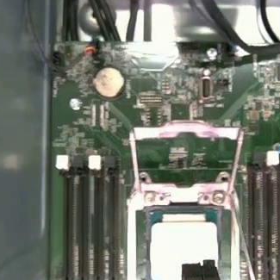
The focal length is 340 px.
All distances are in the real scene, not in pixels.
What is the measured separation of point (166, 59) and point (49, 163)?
107 mm

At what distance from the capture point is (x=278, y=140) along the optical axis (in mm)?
229

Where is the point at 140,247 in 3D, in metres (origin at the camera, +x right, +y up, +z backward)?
(0.001, -0.072, -0.231)

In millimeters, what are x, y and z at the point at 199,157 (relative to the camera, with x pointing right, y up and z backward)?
(41, -12, -233)

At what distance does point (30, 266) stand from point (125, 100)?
120mm

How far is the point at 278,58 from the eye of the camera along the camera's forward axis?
0.233 metres

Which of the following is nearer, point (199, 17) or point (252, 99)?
point (252, 99)

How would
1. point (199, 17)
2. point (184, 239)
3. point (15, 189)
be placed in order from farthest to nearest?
point (199, 17)
point (184, 239)
point (15, 189)

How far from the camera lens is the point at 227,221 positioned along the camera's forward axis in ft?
0.745

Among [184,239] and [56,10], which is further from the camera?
[56,10]

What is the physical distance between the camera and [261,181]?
22.5 cm

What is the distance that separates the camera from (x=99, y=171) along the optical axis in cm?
23.1

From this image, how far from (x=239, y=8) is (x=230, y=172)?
0.410 ft

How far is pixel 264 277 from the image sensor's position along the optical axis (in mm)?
223

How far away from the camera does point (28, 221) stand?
211 millimetres

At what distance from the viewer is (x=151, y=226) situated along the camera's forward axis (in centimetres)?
22.7

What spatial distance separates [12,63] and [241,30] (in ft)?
0.529
